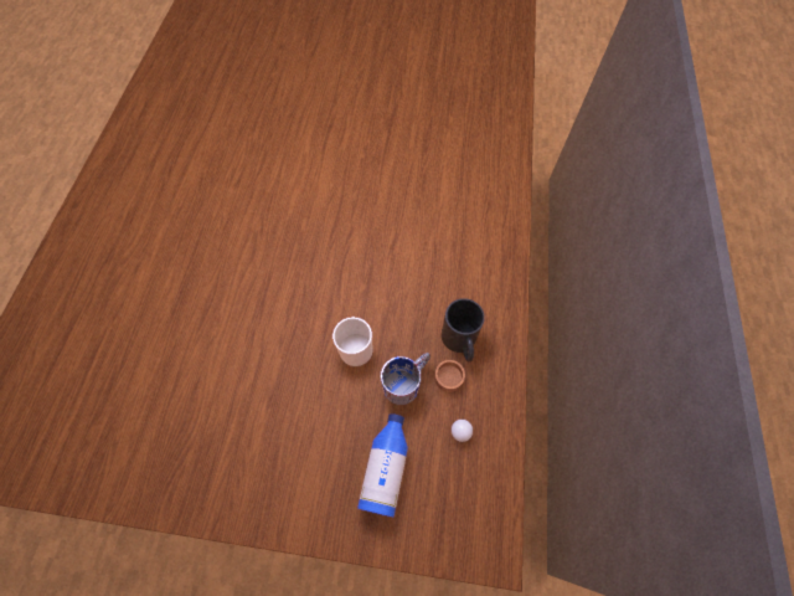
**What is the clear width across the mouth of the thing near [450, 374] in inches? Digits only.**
2

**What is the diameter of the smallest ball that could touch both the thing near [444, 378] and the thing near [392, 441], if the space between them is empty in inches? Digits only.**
4

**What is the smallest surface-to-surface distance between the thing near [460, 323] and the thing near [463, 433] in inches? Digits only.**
4

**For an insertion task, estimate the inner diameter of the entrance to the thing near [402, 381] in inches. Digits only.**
3

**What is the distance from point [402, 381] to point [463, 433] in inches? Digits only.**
6

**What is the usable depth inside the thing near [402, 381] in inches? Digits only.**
3

